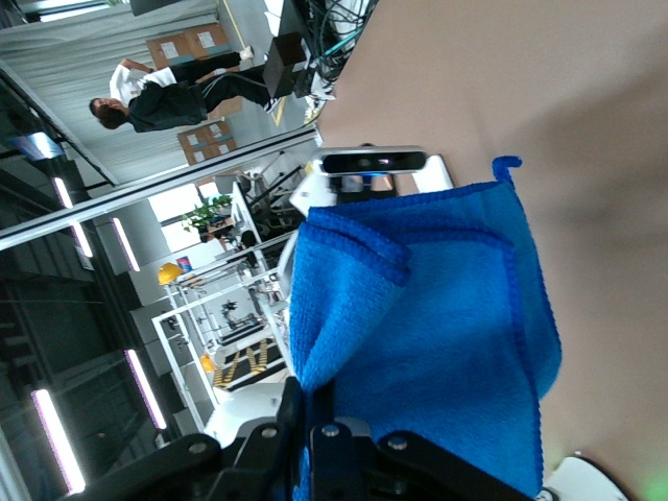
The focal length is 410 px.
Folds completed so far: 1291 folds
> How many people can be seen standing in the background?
One
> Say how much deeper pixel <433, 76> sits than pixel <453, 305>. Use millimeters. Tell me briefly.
533mm, approximately.
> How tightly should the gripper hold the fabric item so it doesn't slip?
Firmly, as it's soft and won't break
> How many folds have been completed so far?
So far, 1291 folds have been completed.
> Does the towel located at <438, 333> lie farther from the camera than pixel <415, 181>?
nope
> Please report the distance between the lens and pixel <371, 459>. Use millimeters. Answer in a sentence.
I'd say 110mm.
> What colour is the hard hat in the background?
The hard hat is yellow.
